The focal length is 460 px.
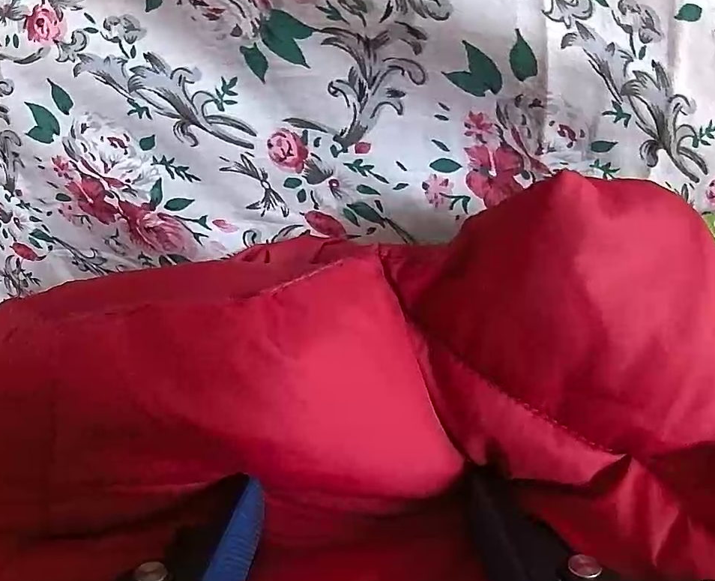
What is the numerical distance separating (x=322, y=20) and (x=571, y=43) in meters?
0.064

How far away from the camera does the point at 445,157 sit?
0.444ft

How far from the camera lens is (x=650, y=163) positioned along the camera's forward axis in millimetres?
117

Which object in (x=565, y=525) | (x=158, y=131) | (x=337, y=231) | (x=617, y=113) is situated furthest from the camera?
(x=337, y=231)

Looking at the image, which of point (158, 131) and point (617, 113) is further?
point (158, 131)

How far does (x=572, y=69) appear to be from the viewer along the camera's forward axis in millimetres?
103

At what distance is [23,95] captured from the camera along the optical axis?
4.88 inches

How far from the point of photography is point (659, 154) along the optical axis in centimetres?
11.4

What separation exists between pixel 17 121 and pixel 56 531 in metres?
0.143

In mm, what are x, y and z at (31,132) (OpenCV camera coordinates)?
(-120, -64, 135)

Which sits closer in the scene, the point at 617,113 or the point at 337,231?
the point at 617,113

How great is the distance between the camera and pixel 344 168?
0.142 m

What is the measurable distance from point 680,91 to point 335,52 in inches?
3.79

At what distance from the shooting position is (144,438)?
0.098m

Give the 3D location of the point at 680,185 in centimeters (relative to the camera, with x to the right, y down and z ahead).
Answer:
(10.1, -3.7, 11.8)

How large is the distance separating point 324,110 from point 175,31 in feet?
0.171

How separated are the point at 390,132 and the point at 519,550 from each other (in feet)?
0.374

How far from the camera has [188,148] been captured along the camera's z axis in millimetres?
140

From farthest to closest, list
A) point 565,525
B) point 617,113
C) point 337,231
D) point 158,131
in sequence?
1. point 337,231
2. point 158,131
3. point 617,113
4. point 565,525

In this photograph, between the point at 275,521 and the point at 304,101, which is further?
the point at 304,101

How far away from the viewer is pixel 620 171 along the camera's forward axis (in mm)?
123

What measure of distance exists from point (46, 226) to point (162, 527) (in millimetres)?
143

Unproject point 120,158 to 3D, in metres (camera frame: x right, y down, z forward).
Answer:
(-0.083, -0.049, 0.143)
